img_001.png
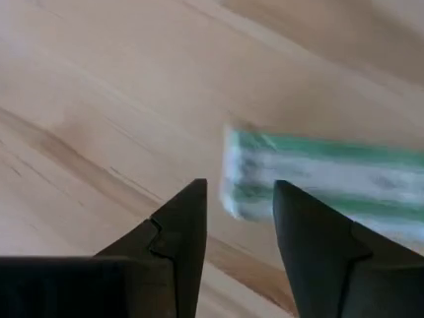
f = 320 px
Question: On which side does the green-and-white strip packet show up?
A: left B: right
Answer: B

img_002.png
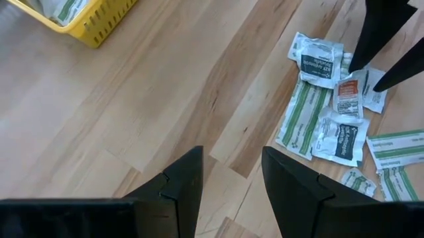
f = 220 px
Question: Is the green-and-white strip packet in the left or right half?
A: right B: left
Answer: A

